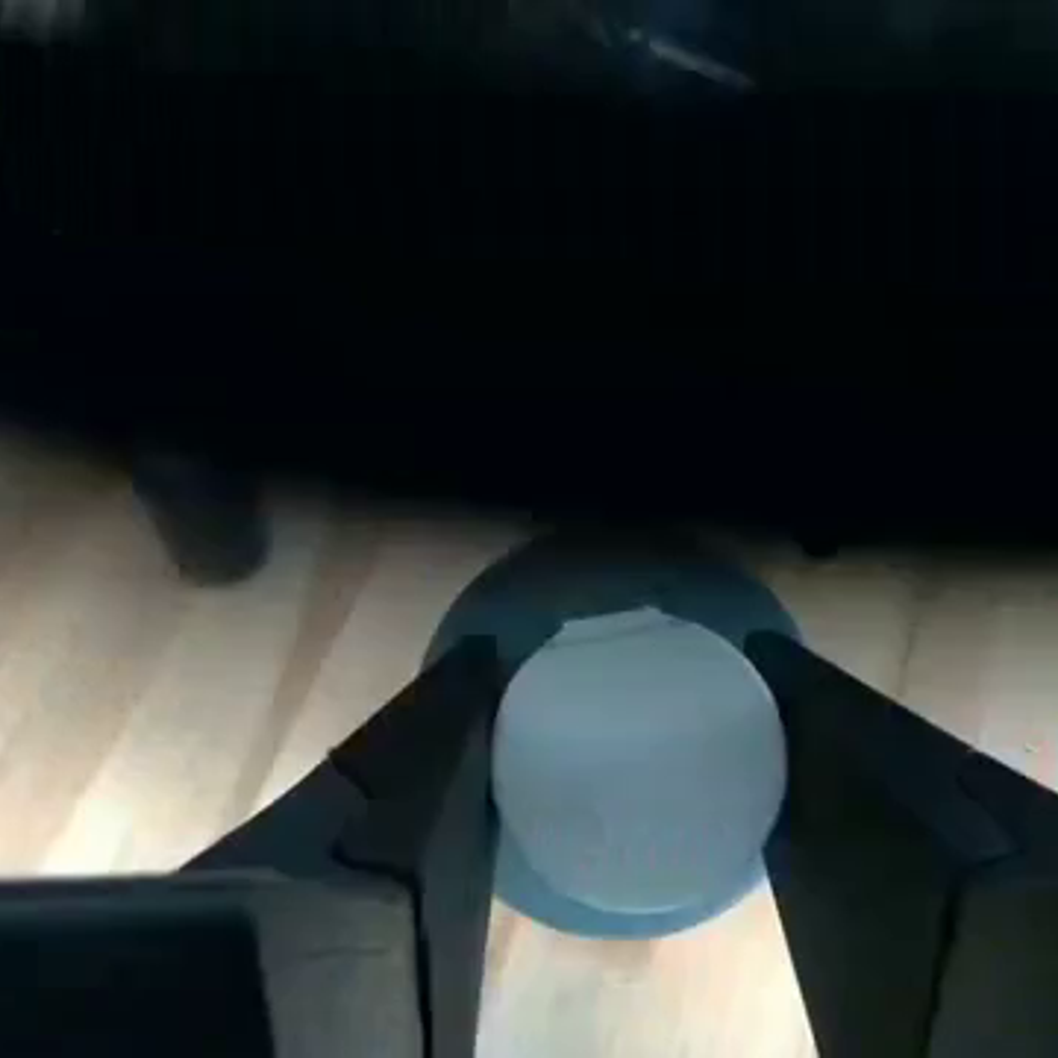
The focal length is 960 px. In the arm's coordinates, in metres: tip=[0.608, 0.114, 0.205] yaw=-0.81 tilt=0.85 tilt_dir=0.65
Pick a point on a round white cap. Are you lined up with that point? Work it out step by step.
Round white cap: at (642, 768)
Going straight down, the gripper lands at: (644, 683)
Gap right in the picture: about -0.005 m
Gap up in the picture: about -0.014 m
Picture right, in the arm's axes = (cos(yaw), sin(yaw)) = (cos(-0.81), sin(-0.81)) = (0.689, -0.724)
Picture up, in the arm's axes = (-sin(yaw), cos(yaw)) = (0.724, 0.689)
Move = gap right * picture right + gap up * picture up = -0.005 * (0.689, -0.724) + (-0.014) * (0.724, 0.689) = (-0.014, -0.006) m
New position = tip + move = (0.608, 0.114) + (-0.014, -0.006) = (0.594, 0.108) m
Length of the move = sqrt((-0.014)^2 + (-0.006)^2) = 0.015 m
Lined up (within 0.02 m)? 0.015 < 0.02, so yes
